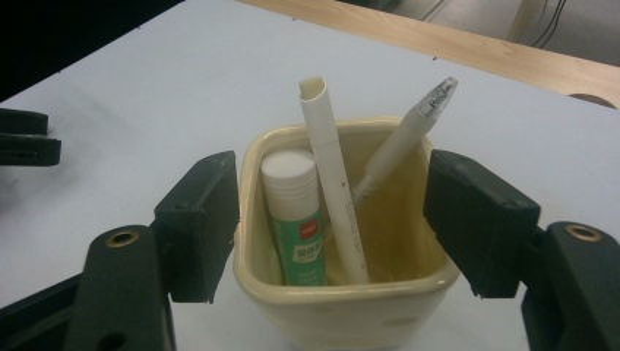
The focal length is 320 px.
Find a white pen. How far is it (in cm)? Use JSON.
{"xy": [418, 120], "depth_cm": 12.7}
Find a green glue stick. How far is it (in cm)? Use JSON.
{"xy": [287, 167], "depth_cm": 14.3}
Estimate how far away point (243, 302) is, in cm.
21.1
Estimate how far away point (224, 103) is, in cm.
33.9
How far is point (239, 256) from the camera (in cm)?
10.6
